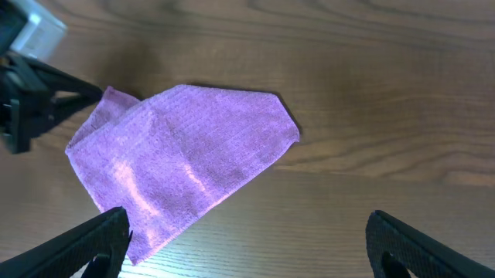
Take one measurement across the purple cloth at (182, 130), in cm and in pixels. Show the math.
Actual span ≈ 24.1 cm
Endpoints: (93, 199), (235, 91)
Apparent span = sqrt((235 - 93)^2 + (199 - 91)^2) = 178 px
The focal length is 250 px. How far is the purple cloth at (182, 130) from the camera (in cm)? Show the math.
Depth = focal length * actual span / apparent span = 250 * 24.1 / 178 = 33.8 cm
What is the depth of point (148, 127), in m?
0.327
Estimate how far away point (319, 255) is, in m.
0.318
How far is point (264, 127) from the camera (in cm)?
34.4
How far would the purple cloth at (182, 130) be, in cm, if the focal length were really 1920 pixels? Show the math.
Depth = focal length * actual span / apparent span = 1920 * 24.1 / 178 = 260.0 cm
